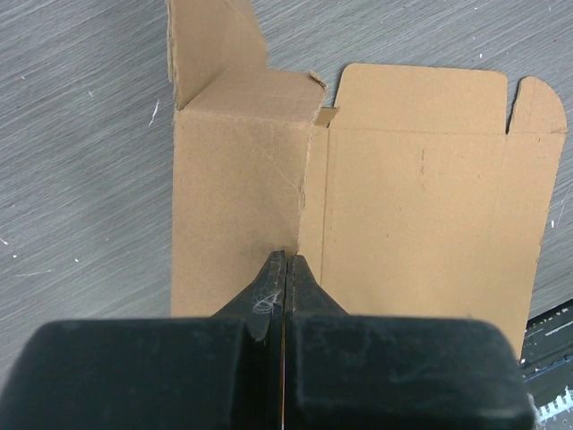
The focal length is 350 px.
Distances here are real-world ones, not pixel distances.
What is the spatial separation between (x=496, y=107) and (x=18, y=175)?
45.2cm

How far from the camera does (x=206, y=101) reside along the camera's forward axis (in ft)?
0.49

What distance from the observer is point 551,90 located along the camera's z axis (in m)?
0.34

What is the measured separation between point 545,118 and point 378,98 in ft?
0.57

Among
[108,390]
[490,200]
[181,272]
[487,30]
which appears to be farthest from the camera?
[490,200]

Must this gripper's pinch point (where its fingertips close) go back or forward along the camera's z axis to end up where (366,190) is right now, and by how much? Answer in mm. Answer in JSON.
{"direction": "forward", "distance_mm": 197}

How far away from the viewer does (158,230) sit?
337 mm

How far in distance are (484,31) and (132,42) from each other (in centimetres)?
32.1

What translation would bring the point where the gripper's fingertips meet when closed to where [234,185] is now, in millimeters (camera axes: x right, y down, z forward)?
(-19, -29, -5)

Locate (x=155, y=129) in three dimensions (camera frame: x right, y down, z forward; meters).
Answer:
(-0.119, -0.079, 0.318)

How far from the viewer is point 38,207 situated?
323mm

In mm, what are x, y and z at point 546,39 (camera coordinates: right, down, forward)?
(248, -168, 332)

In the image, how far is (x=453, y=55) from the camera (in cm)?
32.7

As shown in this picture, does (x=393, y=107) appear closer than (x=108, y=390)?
No

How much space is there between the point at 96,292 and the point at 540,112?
474 millimetres

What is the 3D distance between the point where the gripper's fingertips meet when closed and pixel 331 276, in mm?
222

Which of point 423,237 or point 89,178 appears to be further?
point 423,237

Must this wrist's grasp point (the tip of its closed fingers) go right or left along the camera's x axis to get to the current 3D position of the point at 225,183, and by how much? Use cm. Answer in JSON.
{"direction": "left", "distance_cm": 2.3}

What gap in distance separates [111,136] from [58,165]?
0.182 ft

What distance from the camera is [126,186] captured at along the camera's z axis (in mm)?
326

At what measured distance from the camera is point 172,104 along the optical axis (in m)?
0.31

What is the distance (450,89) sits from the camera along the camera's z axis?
1.080 feet

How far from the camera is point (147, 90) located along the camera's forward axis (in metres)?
0.31

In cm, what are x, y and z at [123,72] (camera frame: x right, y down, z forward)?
(-14.4, -12.6, 30.5)

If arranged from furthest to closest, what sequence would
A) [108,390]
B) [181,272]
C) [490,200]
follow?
[490,200] → [181,272] → [108,390]

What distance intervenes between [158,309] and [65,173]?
156 mm
